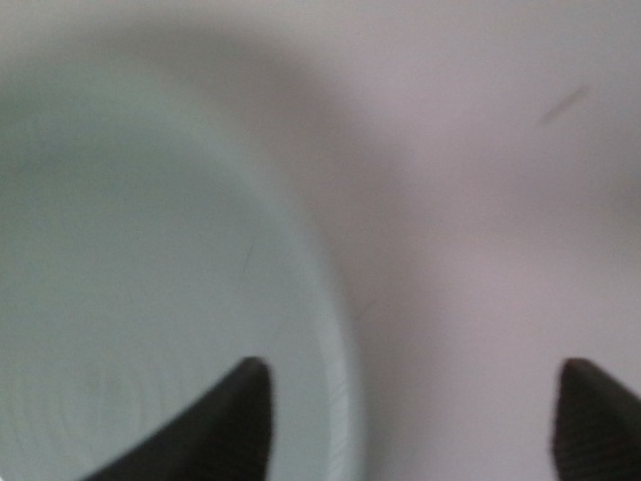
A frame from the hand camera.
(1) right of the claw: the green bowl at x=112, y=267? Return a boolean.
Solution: False
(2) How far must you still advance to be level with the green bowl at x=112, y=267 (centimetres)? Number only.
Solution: 8.8
